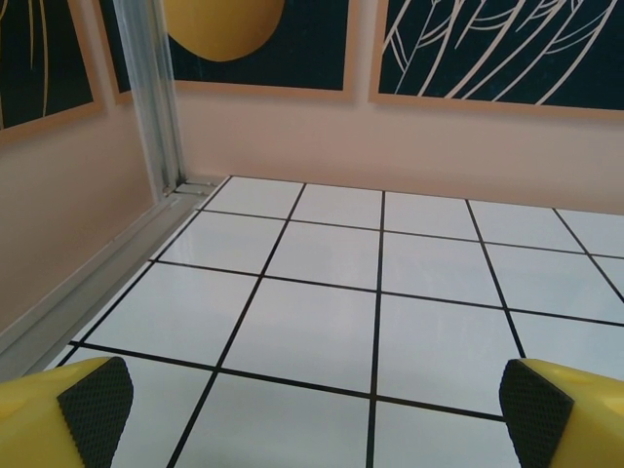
Checking: how far is point <596, 351> from point <515, 31>?
A: 31.6 cm B: 17.5 cm C: 9.7 cm
A: 31.6 cm
Checking: how far is point <160, 318> from point <358, 375>?
A: 15.1 cm B: 10.1 cm C: 22.6 cm D: 6.8 cm
A: 15.1 cm
Checking: how far is point <412, 386> from point <416, 70>?
A: 68.9 cm B: 23.9 cm C: 48.4 cm D: 34.0 cm
D: 34.0 cm
Out of point <600, 443> and point <515, 31>, which is closer in?
A: point <515, 31> B: point <600, 443>
B: point <600, 443>
How far from the camera would you say point <596, 351> is?
A: 26.8 cm B: 17.5 cm
A: 26.8 cm
distance camera point <416, 70>
A: 42.7 cm B: 76.1 cm
A: 42.7 cm
